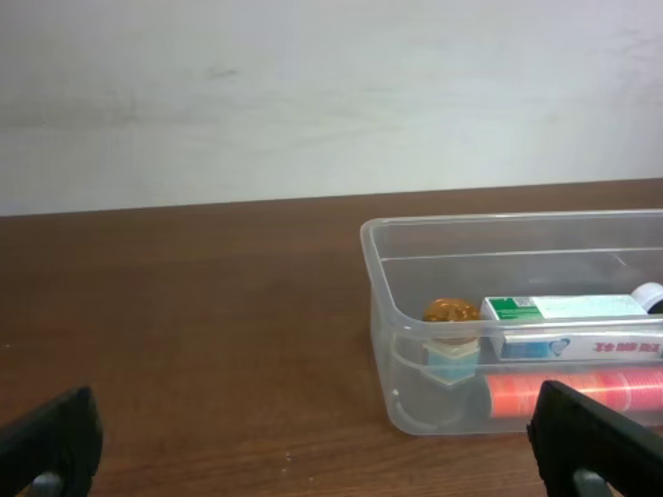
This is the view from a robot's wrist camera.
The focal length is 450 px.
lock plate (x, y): not in the image
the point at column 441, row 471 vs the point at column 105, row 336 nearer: the point at column 441, row 471
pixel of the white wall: column 292, row 95
